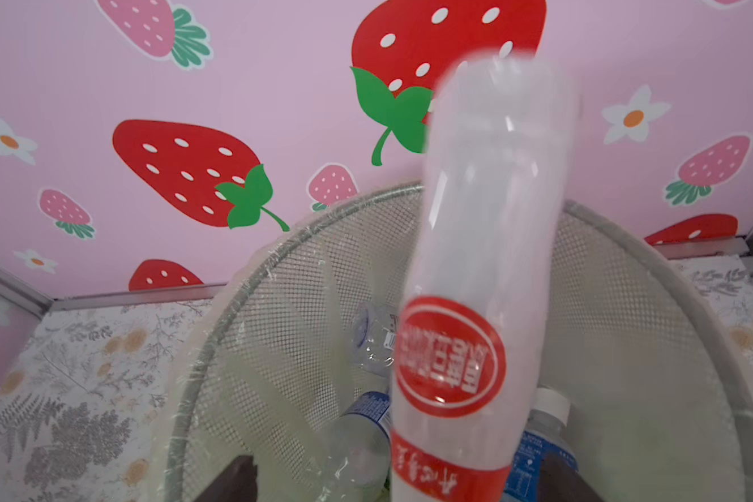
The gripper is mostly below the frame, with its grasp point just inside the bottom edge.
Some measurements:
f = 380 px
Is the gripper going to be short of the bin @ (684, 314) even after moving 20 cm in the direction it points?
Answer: No
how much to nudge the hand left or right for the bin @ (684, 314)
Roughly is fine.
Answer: 13 cm right
